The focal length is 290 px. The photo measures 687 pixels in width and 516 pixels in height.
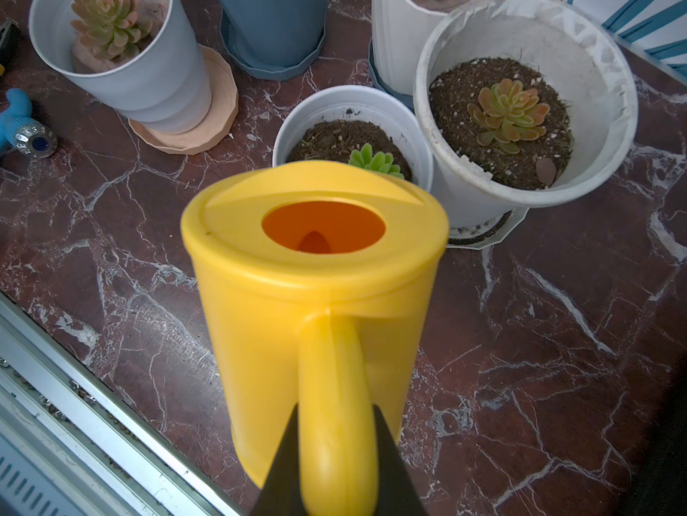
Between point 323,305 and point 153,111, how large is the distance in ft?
1.077

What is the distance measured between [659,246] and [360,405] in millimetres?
481

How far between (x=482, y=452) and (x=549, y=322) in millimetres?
156

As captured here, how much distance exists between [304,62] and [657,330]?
1.683 ft

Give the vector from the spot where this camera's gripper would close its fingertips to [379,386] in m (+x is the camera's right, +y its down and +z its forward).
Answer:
(0.014, -0.009, 0.002)

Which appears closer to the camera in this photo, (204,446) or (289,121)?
(289,121)

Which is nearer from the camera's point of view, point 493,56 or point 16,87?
point 493,56

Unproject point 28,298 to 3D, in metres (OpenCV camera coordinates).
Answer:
(-0.363, 0.043, 0.325)

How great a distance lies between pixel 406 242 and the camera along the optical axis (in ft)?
0.286

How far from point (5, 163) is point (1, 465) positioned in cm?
32.2

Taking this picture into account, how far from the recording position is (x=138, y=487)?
0.997 feet

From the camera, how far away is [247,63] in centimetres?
36.6

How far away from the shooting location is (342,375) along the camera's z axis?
0.206 feet

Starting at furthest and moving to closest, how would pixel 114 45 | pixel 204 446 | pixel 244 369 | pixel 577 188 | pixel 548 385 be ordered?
pixel 548 385 > pixel 204 446 > pixel 114 45 > pixel 577 188 > pixel 244 369

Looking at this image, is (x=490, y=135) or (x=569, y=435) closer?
(x=490, y=135)

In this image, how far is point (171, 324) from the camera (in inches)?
12.85

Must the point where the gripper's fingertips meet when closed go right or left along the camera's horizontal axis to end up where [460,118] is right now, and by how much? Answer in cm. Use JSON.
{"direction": "right", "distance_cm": 10.8}

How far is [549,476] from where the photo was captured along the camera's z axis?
317 millimetres

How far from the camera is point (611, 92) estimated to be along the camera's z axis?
0.758 feet

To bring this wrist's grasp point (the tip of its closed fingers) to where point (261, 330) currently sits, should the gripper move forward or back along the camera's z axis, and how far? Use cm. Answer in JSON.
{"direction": "back", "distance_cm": 1.7}

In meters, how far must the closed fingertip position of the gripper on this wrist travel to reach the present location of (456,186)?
0.194

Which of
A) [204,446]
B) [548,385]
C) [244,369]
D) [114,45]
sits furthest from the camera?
[548,385]

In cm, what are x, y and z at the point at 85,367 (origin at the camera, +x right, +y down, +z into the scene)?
(-29.3, 11.5, 32.3)

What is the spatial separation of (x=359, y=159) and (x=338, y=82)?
0.197 metres

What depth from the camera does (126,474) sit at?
12.10 inches

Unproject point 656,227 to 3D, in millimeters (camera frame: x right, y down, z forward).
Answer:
(380, -35, 360)

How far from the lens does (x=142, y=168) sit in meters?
0.351
